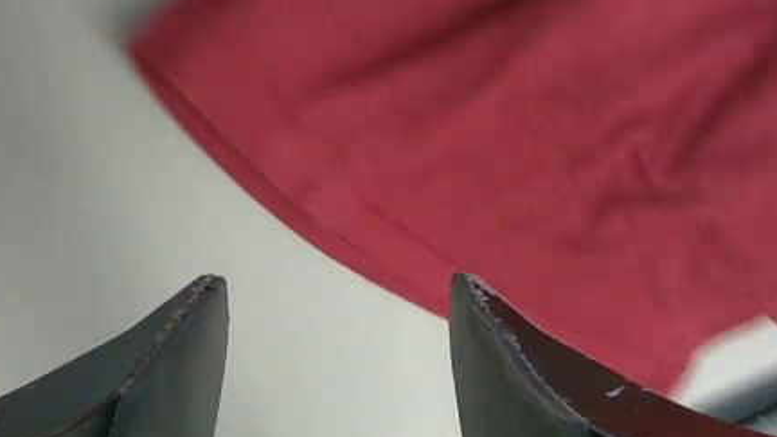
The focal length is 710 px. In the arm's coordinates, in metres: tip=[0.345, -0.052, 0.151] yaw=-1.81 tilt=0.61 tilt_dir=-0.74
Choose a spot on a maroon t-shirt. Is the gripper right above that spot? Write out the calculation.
Maroon t-shirt: pixel (556, 130)
Where the gripper would land: (227, 141)
Offset right in the picture ~ 0.147 m
Offset up in the picture ~ -0.008 m
Picture right, in the arm's axes = (cos(yaw), sin(yaw)) = (cos(-1.81), sin(-1.81)) = (-0.237, -0.972)
Picture up, in the arm's axes = (-sin(yaw), cos(yaw)) = (0.972, -0.237)
Move = offset right * picture right + offset up * picture up = 0.147 * (-0.237, -0.972) + (-0.008) * (0.972, -0.237) = (-0.043, -0.141) m
Goal = tip + move = (0.345, -0.052) + (-0.043, -0.141) = (0.302, -0.193) m
Length of the move = sqrt((-0.043)**2 + (-0.141)**2) = 0.147 m
Lined up (within 0.02 m)? 0.147 >= 0.02, so no
